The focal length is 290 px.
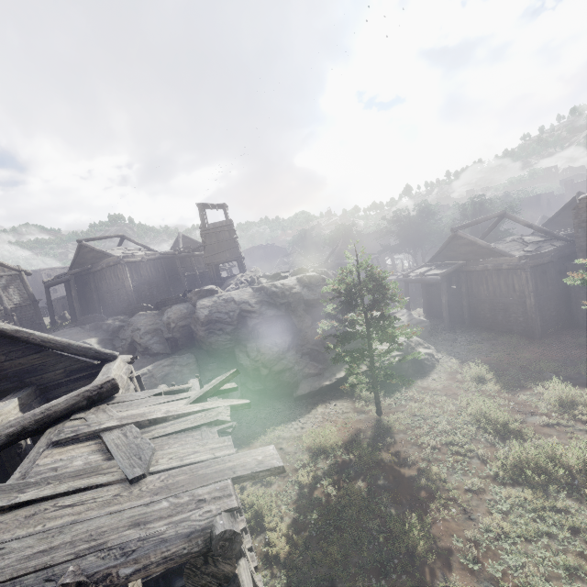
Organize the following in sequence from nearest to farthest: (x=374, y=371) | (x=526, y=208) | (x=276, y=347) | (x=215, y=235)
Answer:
(x=374, y=371), (x=276, y=347), (x=215, y=235), (x=526, y=208)

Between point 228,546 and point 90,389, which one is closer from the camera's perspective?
point 228,546

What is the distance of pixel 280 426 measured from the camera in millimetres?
14289

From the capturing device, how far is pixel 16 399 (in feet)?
28.0

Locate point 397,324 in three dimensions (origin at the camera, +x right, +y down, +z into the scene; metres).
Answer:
(8.51, 2.51, 23.98)

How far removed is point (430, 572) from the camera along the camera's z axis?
7.28m

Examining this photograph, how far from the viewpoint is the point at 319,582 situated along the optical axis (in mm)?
7438

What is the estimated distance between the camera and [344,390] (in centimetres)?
1703

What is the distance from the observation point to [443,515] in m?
8.59

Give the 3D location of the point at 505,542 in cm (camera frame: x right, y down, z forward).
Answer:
(550, 645, 760)

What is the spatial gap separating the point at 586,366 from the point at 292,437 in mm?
14905

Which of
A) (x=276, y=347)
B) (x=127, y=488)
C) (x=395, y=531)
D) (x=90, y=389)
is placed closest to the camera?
(x=127, y=488)

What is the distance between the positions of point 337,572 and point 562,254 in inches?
919

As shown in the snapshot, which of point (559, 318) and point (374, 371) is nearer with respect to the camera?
point (374, 371)

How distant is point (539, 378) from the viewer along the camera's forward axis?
14.7 m

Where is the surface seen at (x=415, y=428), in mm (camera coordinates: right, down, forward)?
(5240, 5834, 12656)

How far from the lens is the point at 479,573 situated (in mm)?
7082

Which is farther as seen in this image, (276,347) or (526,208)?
(526,208)

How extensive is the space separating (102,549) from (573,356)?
21.9 meters

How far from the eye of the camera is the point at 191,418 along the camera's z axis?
5367mm

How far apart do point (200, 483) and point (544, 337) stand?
23.3 meters

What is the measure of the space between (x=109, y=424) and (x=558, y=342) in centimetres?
2343

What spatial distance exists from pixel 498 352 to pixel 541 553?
505 inches
